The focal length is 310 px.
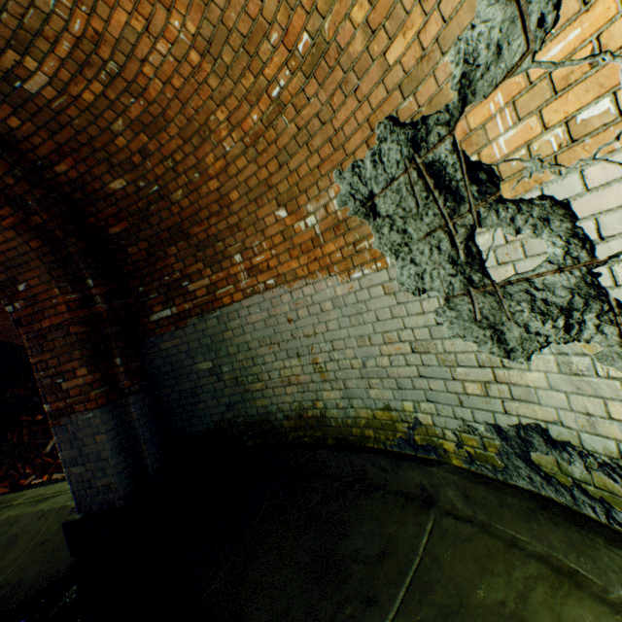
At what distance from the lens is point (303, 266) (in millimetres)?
2855

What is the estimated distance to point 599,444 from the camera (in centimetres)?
138

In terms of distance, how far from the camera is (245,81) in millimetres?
2342

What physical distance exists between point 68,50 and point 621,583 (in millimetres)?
4697

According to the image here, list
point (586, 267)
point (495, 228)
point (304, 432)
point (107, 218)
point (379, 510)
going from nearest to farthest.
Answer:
point (586, 267) < point (495, 228) < point (379, 510) < point (304, 432) < point (107, 218)

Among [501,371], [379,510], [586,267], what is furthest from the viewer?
[379,510]

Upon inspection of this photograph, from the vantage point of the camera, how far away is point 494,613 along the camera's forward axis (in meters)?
1.57

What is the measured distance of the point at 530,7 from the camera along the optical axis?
1.12 meters

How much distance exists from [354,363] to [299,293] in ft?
2.71

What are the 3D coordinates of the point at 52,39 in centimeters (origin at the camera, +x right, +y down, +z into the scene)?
(-197, -207, 238)

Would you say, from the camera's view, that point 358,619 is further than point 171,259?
No

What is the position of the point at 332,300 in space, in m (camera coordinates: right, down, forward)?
(0.19, -0.09, 2.74)

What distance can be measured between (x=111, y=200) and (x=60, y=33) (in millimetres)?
1445

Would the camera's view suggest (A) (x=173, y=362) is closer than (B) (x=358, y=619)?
No

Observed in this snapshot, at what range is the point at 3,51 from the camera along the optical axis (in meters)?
2.44

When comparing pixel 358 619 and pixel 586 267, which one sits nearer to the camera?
pixel 586 267

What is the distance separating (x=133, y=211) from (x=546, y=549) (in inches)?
174

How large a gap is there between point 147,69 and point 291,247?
1.81 m

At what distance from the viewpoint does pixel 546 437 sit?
1.60m

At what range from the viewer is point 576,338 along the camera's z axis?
4.38 feet

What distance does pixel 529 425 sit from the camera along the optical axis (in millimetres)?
1680

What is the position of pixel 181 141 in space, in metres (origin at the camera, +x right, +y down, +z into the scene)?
(-1.21, -1.59, 2.91)

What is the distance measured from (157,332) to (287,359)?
180 cm
